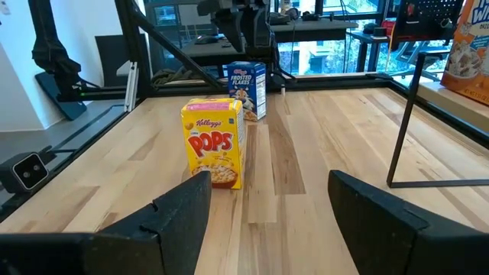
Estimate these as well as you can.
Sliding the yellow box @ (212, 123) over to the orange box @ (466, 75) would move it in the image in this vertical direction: up.
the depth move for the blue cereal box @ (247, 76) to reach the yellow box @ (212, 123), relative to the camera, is closer
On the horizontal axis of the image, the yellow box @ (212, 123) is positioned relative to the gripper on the left.
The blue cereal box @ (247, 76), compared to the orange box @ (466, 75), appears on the left side in the image.
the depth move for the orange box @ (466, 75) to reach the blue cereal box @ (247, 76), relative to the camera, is farther
